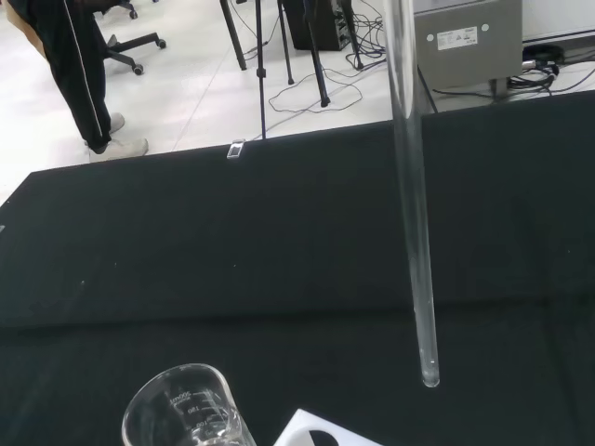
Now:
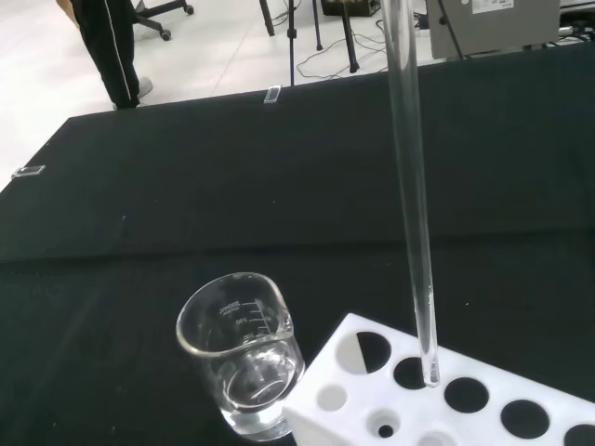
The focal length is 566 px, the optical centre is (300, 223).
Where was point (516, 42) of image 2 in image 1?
[481, 77]
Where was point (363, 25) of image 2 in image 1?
[333, 59]
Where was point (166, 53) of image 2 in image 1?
[139, 88]
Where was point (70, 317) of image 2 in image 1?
[23, 396]
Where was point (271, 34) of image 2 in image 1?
[243, 68]
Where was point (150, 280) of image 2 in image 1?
[106, 353]
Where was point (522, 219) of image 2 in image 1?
[478, 286]
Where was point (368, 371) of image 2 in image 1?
out of view
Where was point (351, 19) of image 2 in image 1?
[321, 54]
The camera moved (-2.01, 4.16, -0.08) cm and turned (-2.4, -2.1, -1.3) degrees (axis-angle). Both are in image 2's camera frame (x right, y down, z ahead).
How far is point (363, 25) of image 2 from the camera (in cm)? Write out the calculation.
Same point in image 1: (333, 59)
Lens distortion: small
Corrected for the turn = (333, 59) rotated by (2.4, 2.1, 1.3) degrees = (358, 33)
Parallax in y = 33 − 25 = 8 px, too small to triangulate
Estimated depth ≈ 288.5 cm
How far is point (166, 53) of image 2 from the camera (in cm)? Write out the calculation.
Same point in image 1: (139, 88)
Lens distortion: small
Corrected for the turn = (139, 88) rotated by (2.4, 2.1, 1.3) degrees = (163, 61)
Parallax in y = 61 − 53 = 8 px, too small to triangulate
Estimated depth ≈ 323.6 cm
